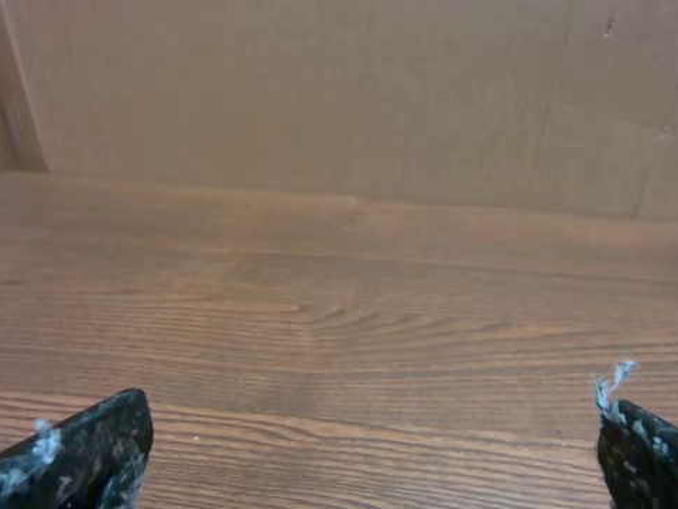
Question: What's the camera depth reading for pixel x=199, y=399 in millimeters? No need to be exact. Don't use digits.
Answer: three hundred twenty-one millimetres

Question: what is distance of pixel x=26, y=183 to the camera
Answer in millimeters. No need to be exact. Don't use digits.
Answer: six hundred sixty-two millimetres

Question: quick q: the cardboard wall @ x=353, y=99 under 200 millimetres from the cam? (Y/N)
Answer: N

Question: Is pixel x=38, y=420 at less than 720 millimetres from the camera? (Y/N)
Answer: Y

